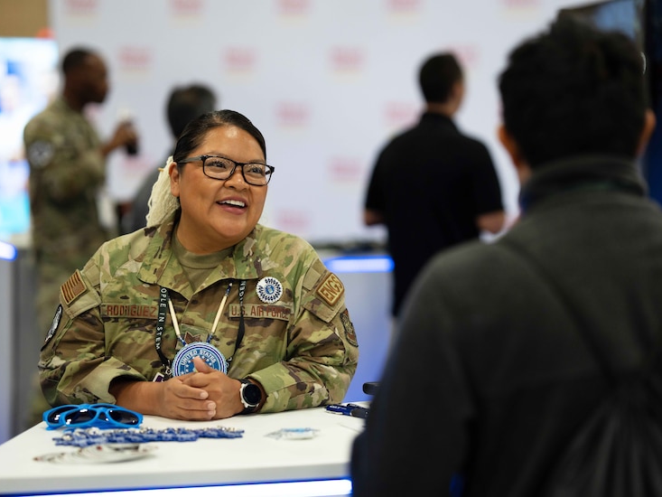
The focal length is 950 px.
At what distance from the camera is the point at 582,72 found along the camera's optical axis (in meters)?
1.24

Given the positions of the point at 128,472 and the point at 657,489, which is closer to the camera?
the point at 657,489

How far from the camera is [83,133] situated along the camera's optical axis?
489 centimetres

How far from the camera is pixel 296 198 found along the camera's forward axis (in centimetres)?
707

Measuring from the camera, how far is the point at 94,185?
4.84m

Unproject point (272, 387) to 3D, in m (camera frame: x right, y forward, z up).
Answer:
(-0.14, 2.20, -0.32)

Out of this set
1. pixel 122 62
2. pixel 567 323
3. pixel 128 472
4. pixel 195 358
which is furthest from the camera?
pixel 122 62

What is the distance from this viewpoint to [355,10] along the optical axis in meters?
7.08

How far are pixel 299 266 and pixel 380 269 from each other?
2.67 metres

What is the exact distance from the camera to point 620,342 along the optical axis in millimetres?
1190

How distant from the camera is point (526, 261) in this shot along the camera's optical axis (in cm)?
121

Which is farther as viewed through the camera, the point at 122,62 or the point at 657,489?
the point at 122,62

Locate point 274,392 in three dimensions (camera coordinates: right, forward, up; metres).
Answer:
(-0.13, 2.20, -0.33)

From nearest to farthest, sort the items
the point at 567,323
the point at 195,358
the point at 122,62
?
the point at 567,323
the point at 195,358
the point at 122,62

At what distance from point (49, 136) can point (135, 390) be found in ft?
9.35

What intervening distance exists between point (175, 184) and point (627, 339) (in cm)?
152

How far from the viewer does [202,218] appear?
2.37m

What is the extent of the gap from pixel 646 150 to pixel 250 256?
9.59 ft

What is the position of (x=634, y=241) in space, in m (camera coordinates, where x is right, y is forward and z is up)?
(0.39, 1.23, 0.01)

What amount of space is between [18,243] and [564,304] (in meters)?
4.39

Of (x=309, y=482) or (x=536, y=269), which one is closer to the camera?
(x=536, y=269)

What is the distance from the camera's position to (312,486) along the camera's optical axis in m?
1.77

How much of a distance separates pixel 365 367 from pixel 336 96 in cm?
314
